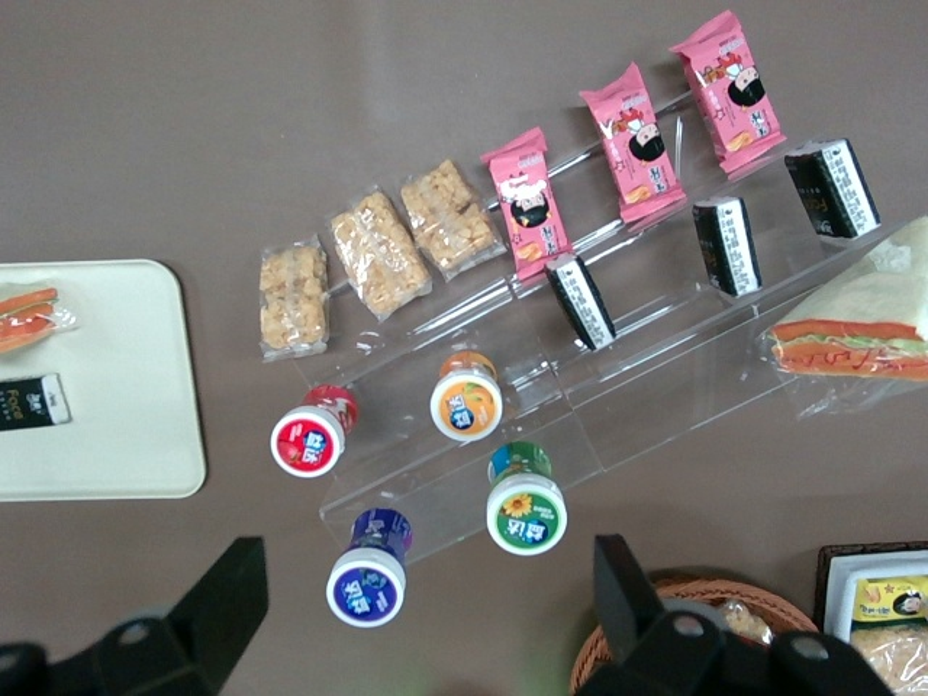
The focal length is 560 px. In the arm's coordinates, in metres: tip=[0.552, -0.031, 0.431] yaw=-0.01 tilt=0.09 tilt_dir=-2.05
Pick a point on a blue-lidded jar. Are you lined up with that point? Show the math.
Blue-lidded jar: at (366, 585)
Going straight down, the gripper lands at: (479, 314)
Gap right in the image: about -0.076 m
Gap up in the image: about -0.159 m
Image right, in the arm's axes = (cos(yaw), sin(yaw)) = (cos(-0.01), sin(-0.01)) = (1.000, -0.010)
Image up, in the arm's axes = (-sin(yaw), cos(yaw)) = (0.010, 1.000)
Move = gap right * image right + gap up * image up = -0.076 * (1.000, -0.010) + (-0.159) * (0.010, 1.000) = (-0.078, -0.158) m
Target = tip + move = (0.552, -0.031) + (-0.078, -0.158) = (0.474, -0.189) m
Distance to move = sqrt((-0.078)^2 + (-0.158)^2) = 0.176 m
Lined up (within 0.02 m)? 0.176 >= 0.02, so no
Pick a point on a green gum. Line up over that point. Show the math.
Green gum: at (525, 511)
Going straight down, the gripper lands at: (479, 314)
Gap right in the image: about 0.036 m
Gap up in the image: about -0.102 m
Image right, in the arm's axes = (cos(yaw), sin(yaw)) = (cos(-0.01), sin(-0.01)) = (1.000, -0.010)
Image up, in the arm's axes = (-sin(yaw), cos(yaw)) = (0.010, 1.000)
Move = gap right * image right + gap up * image up = 0.036 * (1.000, -0.010) + (-0.102) * (0.010, 1.000) = (0.035, -0.102) m
Target = tip + move = (0.552, -0.031) + (0.035, -0.102) = (0.587, -0.133) m
Distance to move = sqrt(0.035^2 + (-0.102)^2) = 0.108 m
Lined up already (within 0.02 m)? 0.108 >= 0.02, so no
